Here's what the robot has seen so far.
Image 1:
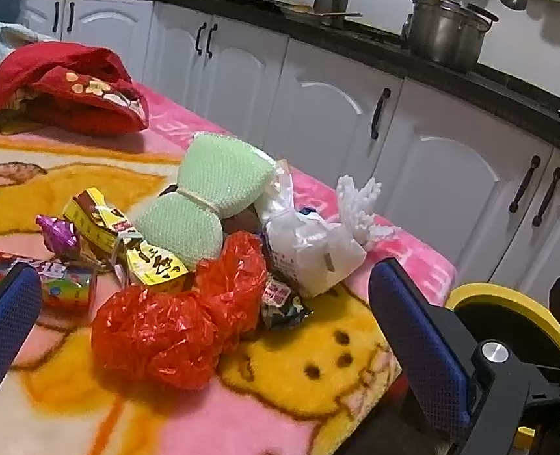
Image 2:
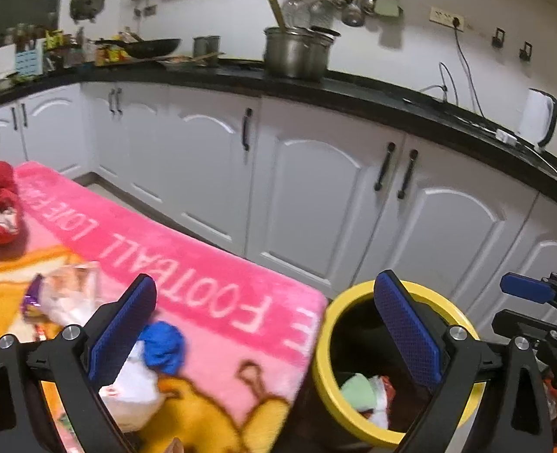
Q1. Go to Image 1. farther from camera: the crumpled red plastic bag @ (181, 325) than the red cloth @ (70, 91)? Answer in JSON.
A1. {"estimate": false}

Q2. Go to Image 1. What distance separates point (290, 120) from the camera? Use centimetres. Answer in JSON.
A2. {"estimate_cm": 113.7}

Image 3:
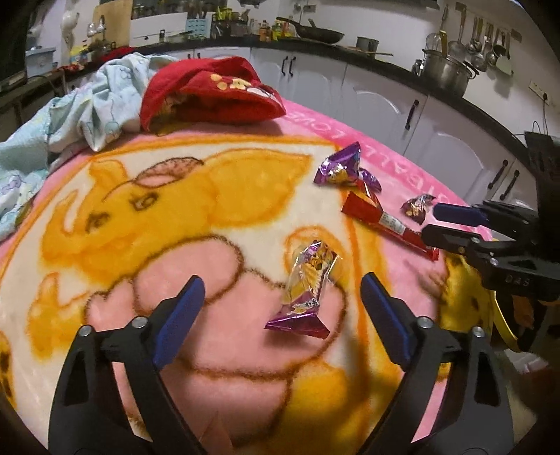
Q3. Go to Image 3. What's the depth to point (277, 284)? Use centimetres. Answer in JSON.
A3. {"estimate_cm": 14.1}

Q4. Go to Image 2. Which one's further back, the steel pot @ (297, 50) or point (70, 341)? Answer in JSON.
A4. {"estimate": "steel pot @ (297, 50)"}

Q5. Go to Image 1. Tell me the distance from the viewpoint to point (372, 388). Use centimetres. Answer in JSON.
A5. {"estimate_cm": 27.1}

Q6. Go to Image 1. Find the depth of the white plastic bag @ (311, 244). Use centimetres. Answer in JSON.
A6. {"estimate_cm": 28.0}

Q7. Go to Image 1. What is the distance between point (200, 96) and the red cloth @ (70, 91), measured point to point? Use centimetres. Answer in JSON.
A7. {"estimate_cm": 105.6}

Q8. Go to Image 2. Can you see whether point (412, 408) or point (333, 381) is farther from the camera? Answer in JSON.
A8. {"estimate": "point (412, 408)"}

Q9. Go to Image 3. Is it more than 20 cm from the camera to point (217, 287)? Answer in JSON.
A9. {"estimate": false}

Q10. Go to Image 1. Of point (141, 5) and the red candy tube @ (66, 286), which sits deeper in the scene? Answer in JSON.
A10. {"estimate": "point (141, 5)"}

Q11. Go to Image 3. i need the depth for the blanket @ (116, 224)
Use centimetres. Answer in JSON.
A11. {"estimate_cm": 15.1}

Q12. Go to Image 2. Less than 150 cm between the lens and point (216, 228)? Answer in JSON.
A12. {"estimate": true}

